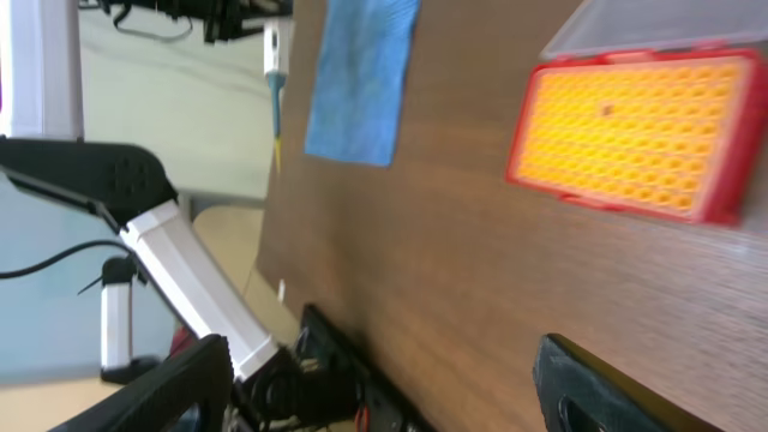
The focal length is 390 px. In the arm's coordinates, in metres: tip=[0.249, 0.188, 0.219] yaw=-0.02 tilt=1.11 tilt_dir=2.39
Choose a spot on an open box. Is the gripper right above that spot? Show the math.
Open box: pixel (718, 207)
Where the gripper would land: (723, 322)
Gap right in the image ≈ 0.015 m
Gap up in the image ≈ 0.060 m
Image right, in the arm's axes = (cos(yaw), sin(yaw)) = (cos(-0.02), sin(-0.02)) = (1.000, -0.020)
Image up, in the arm's axes = (-sin(yaw), cos(yaw)) = (0.020, 1.000)
Move = gap right * image right + gap up * image up = 0.015 * (1.000, -0.020) + 0.060 * (0.020, 1.000) = (0.016, 0.060) m
New position = tip + move = (0.249, 0.188) + (0.016, 0.060) = (0.265, 0.248) m
Distance to move = sqrt(0.016^2 + 0.060^2) = 0.062 m
Lined up (within 0.02 m)? 0.062 >= 0.02, so no
